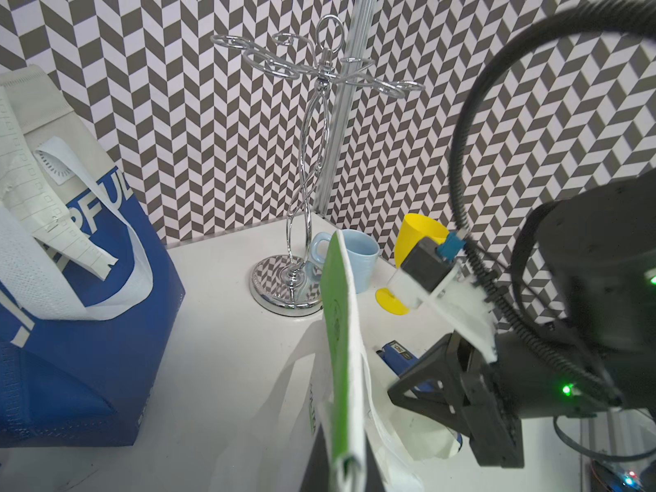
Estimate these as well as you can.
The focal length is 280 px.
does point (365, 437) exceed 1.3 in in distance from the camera yep
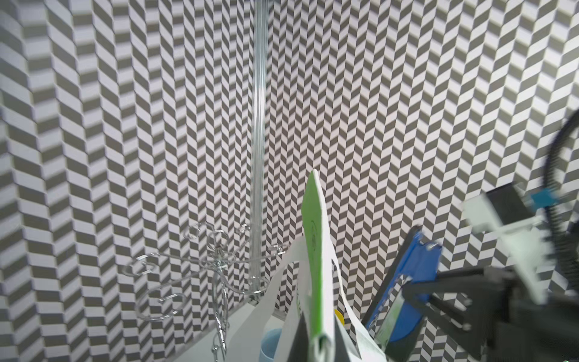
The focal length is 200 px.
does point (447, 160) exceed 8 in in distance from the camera yep
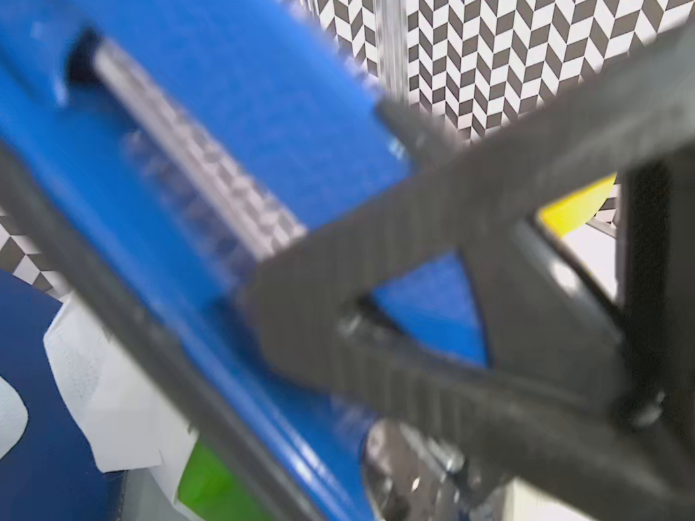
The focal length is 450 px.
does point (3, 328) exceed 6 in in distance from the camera yep
